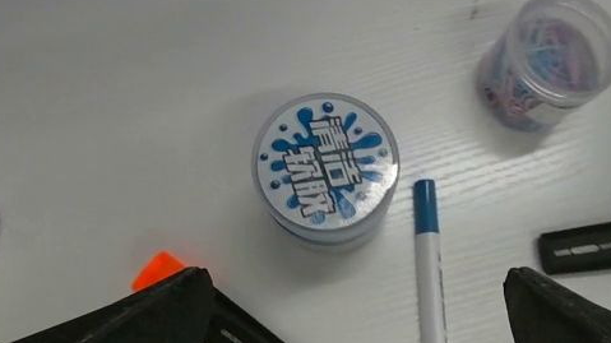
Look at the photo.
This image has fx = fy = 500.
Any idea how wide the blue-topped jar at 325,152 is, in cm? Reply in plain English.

Something like 6.3 cm.

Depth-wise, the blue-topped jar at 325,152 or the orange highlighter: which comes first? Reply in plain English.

The blue-topped jar is closest.

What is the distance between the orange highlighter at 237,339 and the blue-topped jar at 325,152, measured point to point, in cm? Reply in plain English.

10.9 cm or so.

